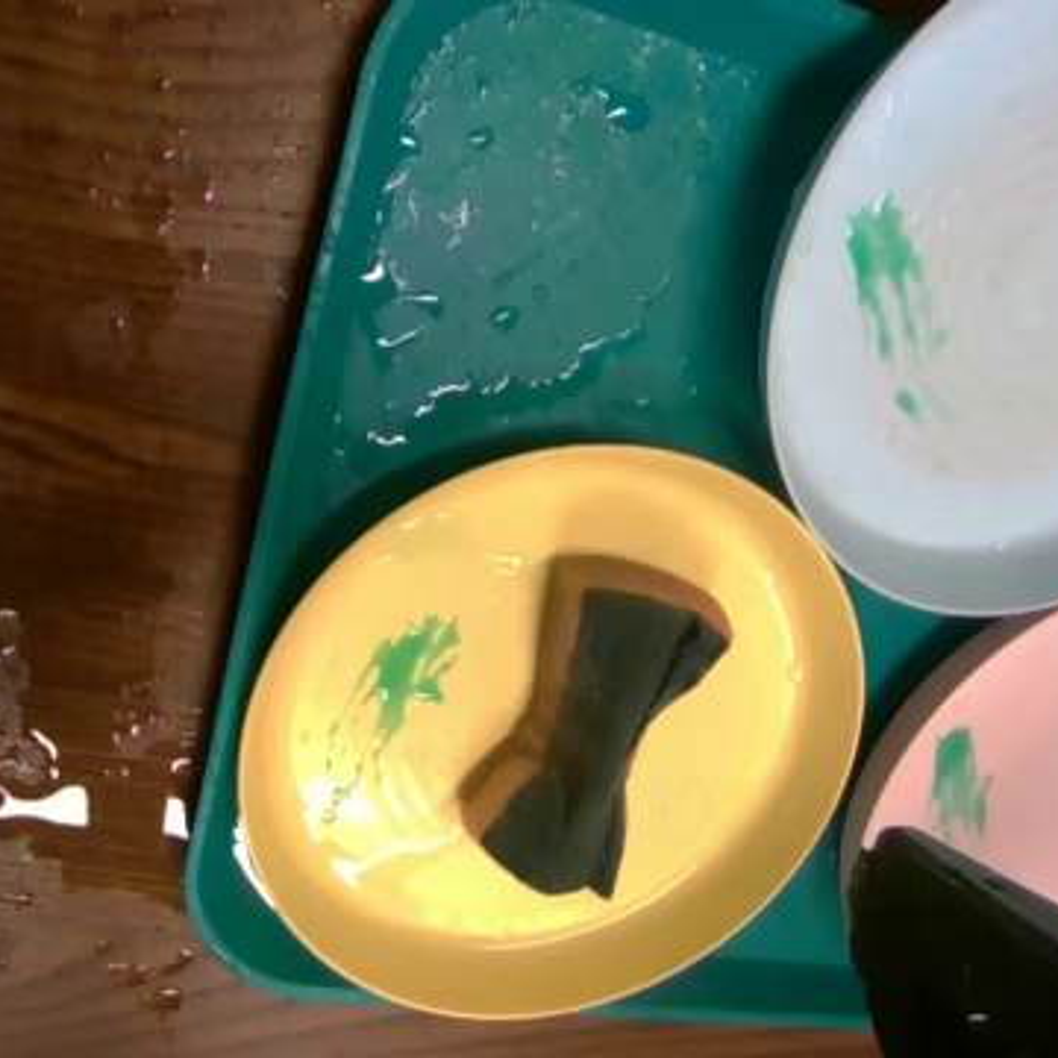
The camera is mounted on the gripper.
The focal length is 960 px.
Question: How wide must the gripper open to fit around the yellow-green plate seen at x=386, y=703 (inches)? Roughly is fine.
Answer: Approx. 7 in.

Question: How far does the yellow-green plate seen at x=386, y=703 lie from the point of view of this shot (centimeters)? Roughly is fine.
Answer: Approx. 28 cm.

